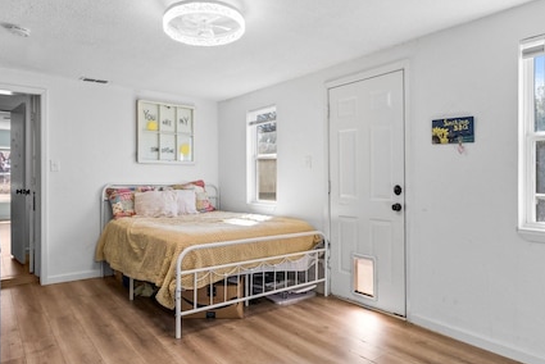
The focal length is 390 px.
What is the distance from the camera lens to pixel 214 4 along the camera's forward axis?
2196 mm

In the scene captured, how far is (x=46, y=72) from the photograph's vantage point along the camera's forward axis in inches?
153

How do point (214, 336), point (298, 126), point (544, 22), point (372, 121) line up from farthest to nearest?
point (298, 126) > point (372, 121) > point (214, 336) > point (544, 22)

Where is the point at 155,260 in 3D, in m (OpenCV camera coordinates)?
(-0.92, 0.62, 3.02)

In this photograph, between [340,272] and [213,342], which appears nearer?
[213,342]

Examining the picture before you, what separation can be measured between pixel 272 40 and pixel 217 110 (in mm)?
2452

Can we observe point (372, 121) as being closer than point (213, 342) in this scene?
No

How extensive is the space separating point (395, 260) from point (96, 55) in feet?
10.2

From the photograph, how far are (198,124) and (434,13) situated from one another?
10.9ft

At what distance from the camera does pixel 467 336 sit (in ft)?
8.83

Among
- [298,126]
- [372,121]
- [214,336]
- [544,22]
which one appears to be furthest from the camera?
[298,126]

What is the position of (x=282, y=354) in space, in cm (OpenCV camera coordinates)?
(7, 112, 253)

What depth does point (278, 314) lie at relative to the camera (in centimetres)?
325

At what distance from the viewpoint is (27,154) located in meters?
4.55

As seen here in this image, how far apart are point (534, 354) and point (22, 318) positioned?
12.1ft

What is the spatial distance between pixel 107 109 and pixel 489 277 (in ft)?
13.3

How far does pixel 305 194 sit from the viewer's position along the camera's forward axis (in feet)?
13.1

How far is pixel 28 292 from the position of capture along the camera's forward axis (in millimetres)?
3768

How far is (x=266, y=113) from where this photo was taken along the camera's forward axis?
463cm

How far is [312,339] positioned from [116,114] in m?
3.30

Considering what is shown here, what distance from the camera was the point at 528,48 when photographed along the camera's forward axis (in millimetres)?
2432

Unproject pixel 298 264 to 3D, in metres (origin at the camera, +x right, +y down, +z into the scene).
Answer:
(0.23, 0.76, 3.56)

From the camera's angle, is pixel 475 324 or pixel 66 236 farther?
pixel 66 236
